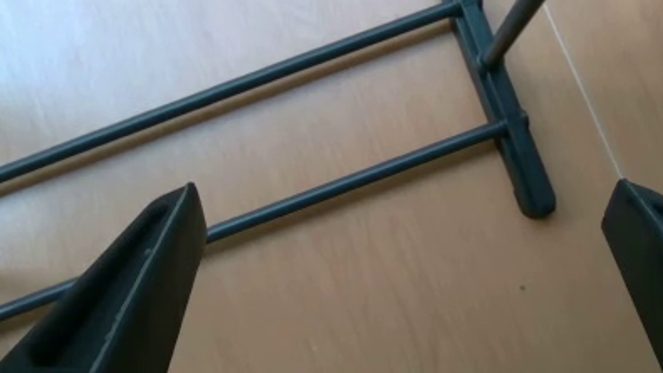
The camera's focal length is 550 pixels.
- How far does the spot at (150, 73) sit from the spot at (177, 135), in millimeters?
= 88
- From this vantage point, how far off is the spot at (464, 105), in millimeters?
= 694
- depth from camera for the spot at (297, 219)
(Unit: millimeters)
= 690
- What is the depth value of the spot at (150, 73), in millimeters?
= 722
